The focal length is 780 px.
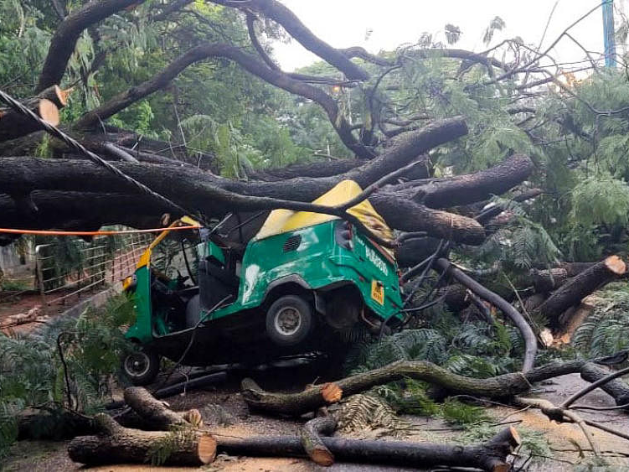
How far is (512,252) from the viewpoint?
331 inches

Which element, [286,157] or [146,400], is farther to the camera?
[286,157]

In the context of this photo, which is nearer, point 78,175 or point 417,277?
point 78,175

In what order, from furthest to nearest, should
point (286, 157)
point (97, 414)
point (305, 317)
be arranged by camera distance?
point (286, 157)
point (305, 317)
point (97, 414)

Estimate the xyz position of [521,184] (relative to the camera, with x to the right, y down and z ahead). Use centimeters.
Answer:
(272, -67, 1022)

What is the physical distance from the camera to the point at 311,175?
9.86 m

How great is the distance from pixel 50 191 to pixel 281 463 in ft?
12.8

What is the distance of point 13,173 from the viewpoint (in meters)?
6.26

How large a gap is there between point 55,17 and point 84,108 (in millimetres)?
1757

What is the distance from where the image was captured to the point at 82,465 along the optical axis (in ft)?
16.2

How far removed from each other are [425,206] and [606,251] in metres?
4.13

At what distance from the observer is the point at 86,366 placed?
5908 mm

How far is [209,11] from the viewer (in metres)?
16.0

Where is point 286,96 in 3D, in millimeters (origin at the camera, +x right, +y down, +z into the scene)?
(-524, -2573, 14524)

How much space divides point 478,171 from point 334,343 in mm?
3279

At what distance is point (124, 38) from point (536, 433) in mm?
6987

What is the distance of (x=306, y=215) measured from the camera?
22.1 feet

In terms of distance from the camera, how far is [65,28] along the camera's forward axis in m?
7.18

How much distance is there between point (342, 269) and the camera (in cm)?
635

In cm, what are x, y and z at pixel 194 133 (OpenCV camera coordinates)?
(-137, -117, 906)

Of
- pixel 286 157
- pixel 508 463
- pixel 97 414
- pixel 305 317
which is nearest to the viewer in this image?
pixel 508 463

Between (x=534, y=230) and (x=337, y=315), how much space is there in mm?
3155
